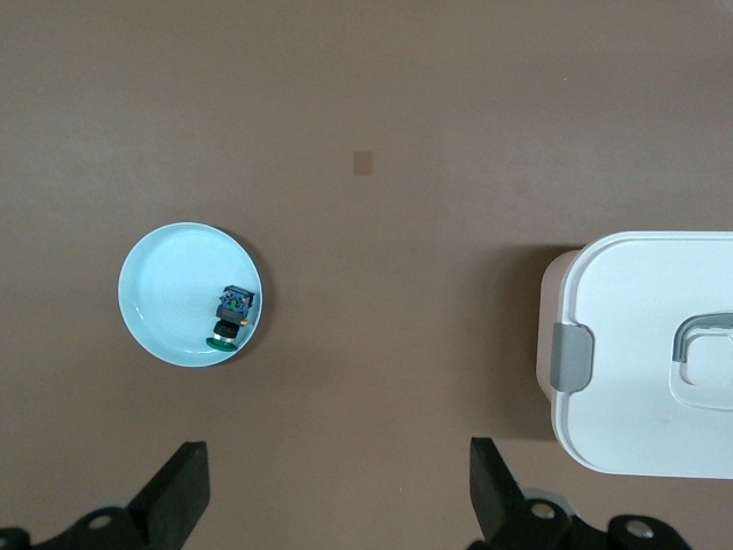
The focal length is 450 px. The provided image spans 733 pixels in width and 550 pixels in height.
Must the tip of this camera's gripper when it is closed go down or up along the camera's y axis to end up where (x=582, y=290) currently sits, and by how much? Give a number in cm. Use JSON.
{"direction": "up", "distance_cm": 5.3}

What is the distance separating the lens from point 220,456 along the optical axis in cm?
59.8

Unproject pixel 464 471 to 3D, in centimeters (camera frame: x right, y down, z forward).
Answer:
(12.6, 25.5, 58.9)

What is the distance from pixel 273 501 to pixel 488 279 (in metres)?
0.416

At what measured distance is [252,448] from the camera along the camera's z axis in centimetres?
59.5

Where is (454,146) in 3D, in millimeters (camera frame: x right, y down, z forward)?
(103, -164, 544)

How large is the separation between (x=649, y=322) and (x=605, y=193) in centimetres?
20.0

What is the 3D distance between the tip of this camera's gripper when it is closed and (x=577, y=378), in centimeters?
32.5

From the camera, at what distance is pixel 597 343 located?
0.413 metres

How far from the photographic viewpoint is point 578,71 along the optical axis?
1.737 ft

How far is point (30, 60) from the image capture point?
549 mm

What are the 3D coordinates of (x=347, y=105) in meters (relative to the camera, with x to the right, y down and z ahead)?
(-0.028, -0.213, 0.543)

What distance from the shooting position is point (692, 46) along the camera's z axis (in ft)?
1.714

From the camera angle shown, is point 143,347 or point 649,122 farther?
point 143,347

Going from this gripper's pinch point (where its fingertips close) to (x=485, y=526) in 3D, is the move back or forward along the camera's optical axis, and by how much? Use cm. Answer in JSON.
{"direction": "back", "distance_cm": 3.4}

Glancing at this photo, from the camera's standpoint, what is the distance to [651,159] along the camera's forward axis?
1.764ft

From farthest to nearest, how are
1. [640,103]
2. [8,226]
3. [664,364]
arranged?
[8,226] > [640,103] > [664,364]

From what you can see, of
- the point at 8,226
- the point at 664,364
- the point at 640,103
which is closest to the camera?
the point at 664,364

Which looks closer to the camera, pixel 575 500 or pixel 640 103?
pixel 640 103

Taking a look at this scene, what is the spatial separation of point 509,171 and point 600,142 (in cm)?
11.6

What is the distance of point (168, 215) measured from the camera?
1.854ft

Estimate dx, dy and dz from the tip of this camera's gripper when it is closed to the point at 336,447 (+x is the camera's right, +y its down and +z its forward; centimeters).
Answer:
(-3.5, 16.1, 42.7)

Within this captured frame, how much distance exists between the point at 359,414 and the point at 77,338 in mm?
389

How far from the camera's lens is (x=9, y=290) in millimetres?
582

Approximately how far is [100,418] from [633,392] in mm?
648

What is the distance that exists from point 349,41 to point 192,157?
0.241 meters

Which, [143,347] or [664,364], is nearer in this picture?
[664,364]
